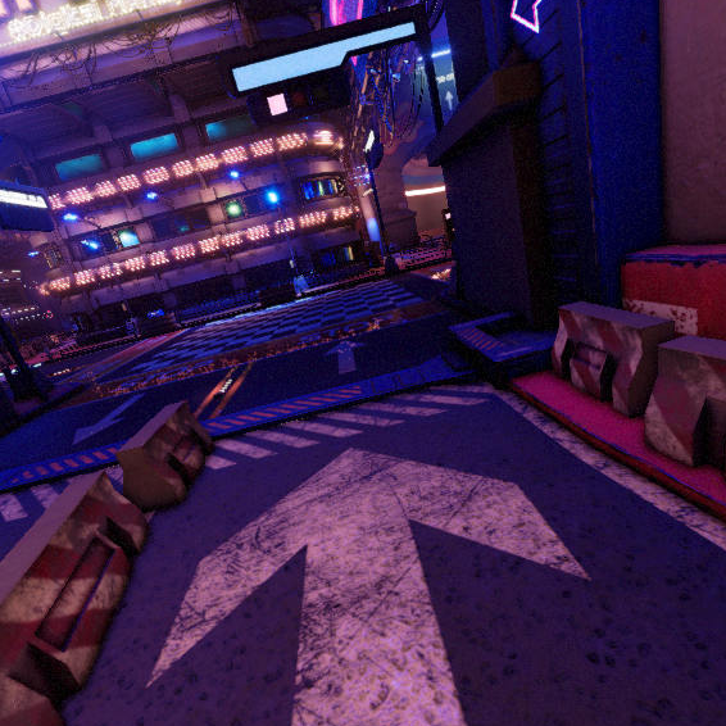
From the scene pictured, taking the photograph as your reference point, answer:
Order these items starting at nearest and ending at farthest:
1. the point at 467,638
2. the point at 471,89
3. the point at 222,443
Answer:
the point at 467,638, the point at 222,443, the point at 471,89

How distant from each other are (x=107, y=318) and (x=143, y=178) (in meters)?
9.97

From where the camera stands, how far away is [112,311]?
2905 centimetres

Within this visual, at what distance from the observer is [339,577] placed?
3129 millimetres

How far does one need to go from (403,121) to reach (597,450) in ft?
166

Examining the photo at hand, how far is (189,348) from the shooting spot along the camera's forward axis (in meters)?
16.7

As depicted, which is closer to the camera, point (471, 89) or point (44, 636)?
point (44, 636)

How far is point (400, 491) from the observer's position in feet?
13.1

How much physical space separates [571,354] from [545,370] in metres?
0.59

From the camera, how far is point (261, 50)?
1033 centimetres

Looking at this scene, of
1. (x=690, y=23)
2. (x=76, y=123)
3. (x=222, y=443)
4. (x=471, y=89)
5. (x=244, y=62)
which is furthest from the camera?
(x=76, y=123)

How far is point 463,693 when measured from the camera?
2156 mm

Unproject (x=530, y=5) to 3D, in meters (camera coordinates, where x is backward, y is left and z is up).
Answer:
(-5.76, -2.29, 4.88)

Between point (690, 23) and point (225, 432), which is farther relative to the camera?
point (225, 432)

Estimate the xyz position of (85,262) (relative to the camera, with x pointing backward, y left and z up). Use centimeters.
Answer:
(-2743, 1860, 668)

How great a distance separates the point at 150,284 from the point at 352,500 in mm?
28833

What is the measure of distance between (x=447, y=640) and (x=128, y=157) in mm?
32209

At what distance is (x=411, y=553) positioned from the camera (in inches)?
126

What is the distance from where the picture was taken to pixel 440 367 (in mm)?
6842

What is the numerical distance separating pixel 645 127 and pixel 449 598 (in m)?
5.57

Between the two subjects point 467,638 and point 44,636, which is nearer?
point 467,638

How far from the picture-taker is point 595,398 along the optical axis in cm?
454

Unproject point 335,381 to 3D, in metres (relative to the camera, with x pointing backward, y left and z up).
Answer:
(-7.84, 0.54, -0.37)
